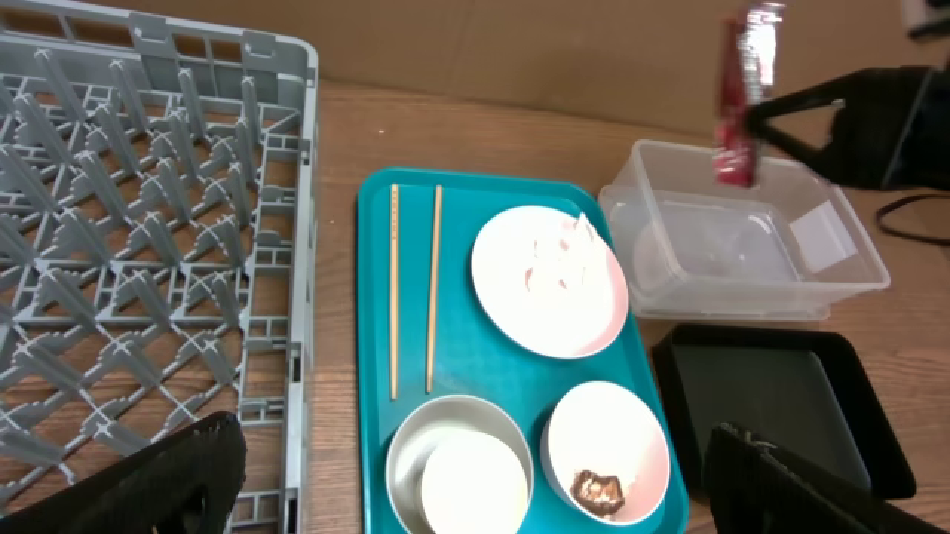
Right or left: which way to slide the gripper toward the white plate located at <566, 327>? Right.
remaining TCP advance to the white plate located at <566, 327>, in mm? Approx. 369 mm.
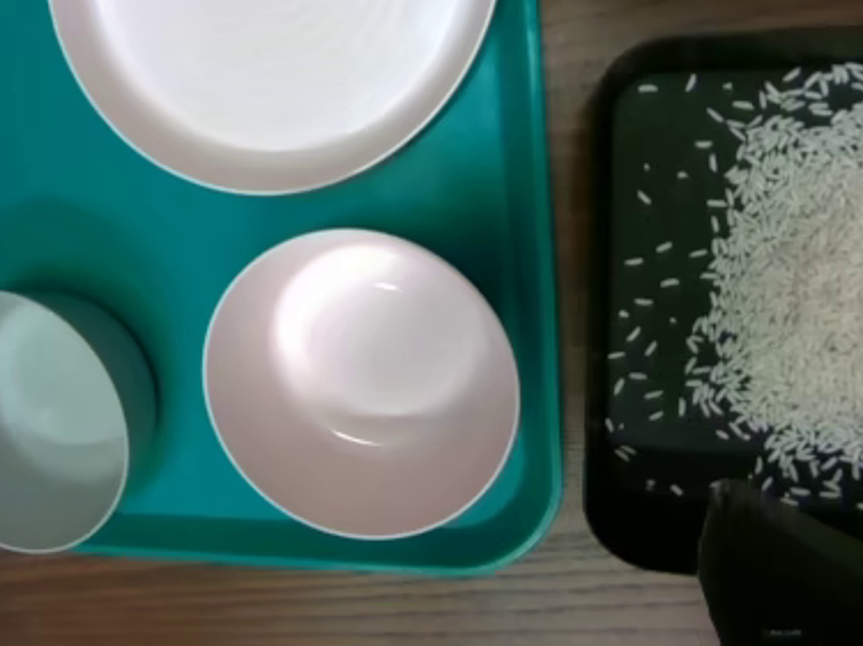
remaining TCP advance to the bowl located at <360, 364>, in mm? Approx. 189 mm.
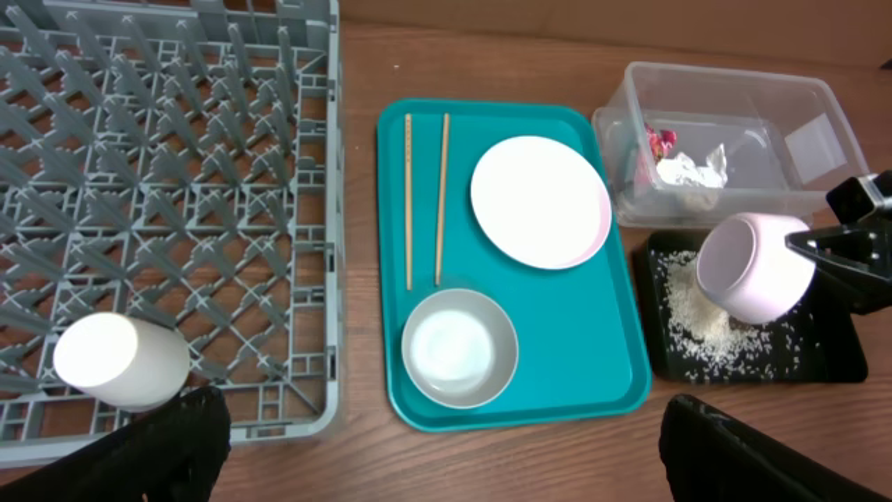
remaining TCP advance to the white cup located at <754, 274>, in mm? Approx. 303 mm.
